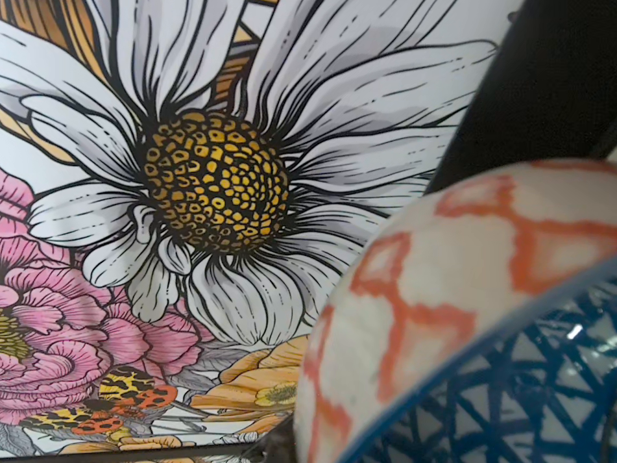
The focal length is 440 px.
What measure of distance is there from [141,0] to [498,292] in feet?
0.54

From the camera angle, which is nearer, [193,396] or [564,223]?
[564,223]

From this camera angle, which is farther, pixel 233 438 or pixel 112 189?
pixel 233 438

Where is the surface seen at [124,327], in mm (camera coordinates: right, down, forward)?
(-137, 66, 329)

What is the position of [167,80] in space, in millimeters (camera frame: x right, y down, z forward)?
(-63, -62, 188)

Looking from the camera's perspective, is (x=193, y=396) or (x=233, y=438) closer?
(x=193, y=396)

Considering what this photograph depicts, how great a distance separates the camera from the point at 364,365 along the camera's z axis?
0.07m

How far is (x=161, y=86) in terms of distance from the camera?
190 millimetres

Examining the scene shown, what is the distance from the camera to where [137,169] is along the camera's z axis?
222 millimetres

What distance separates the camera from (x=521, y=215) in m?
0.07

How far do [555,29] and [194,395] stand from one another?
42.2 centimetres

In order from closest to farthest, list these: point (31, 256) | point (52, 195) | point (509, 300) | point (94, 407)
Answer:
point (509, 300)
point (52, 195)
point (31, 256)
point (94, 407)

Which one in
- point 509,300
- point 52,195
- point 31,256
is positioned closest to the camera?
point 509,300

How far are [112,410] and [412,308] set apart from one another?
44.3cm

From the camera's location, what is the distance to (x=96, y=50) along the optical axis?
0.572 ft

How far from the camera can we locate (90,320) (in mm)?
315

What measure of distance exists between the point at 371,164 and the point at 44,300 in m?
0.23

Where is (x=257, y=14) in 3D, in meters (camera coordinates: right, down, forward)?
(-0.021, -0.083, 0.173)

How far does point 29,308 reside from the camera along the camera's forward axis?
295mm

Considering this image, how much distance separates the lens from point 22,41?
0.17 metres

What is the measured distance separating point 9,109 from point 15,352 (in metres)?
0.22

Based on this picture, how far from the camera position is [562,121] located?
121 millimetres

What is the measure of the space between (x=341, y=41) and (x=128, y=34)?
0.292 ft
